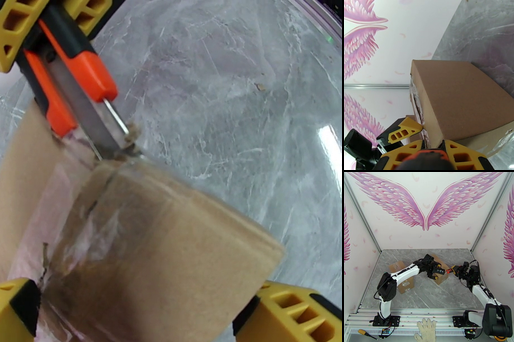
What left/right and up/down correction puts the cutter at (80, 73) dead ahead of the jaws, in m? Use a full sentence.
Lining the jaws up with the cutter at (80, 73) requires a translation of 0.023 meters left and 0.081 meters up.
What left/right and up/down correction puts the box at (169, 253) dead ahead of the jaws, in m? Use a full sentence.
Lining the jaws up with the box at (169, 253) requires a translation of 0.007 meters right and 0.033 meters up.
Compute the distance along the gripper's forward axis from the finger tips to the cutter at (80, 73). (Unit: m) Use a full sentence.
Along the tool axis, the cutter at (80, 73) sits beyond the tool tip by 0.028 meters.
